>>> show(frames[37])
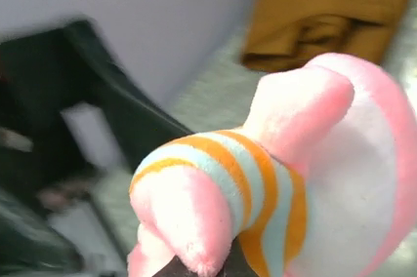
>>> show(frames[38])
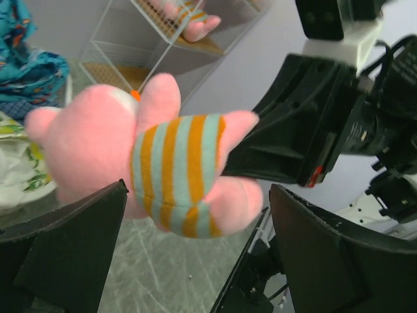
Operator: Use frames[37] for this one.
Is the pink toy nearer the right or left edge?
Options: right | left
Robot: right
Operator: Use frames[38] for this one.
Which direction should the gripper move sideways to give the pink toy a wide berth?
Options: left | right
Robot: right
